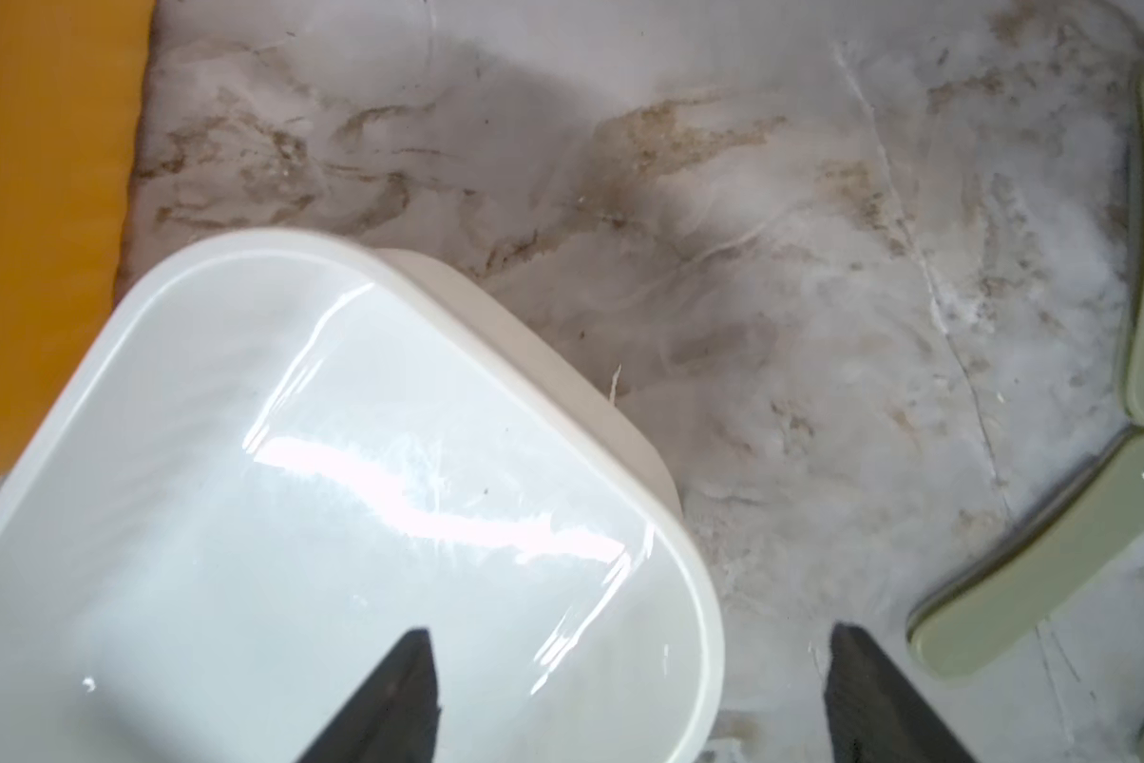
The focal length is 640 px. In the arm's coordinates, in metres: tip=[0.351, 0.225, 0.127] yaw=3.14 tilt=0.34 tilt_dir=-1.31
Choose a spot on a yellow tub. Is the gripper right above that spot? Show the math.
Yellow tub: at (52, 28)
Spot straight below the gripper: (673, 421)
Gap right in the image ≈ -0.147 m
Gap up in the image ≈ 0.102 m
Image right, in the arm's axes = (cos(yaw), sin(yaw)) = (cos(3.14), sin(3.14)) = (-1.000, 0.002)
Image up, in the arm's axes = (-sin(yaw), cos(yaw)) = (-0.002, -1.000)
Move = gap right × image right + gap up × image up = -0.147 × (-1.000, 0.002) + 0.102 × (-0.002, -1.000) = (0.147, -0.102) m
Goal = tip + move = (0.351, 0.225) + (0.147, -0.102) = (0.498, 0.123) m
Length of the move = √(0.147² + (-0.102)²) = 0.179 m
Lined up (within 0.02 m)? 0.179 ≥ 0.02, so no
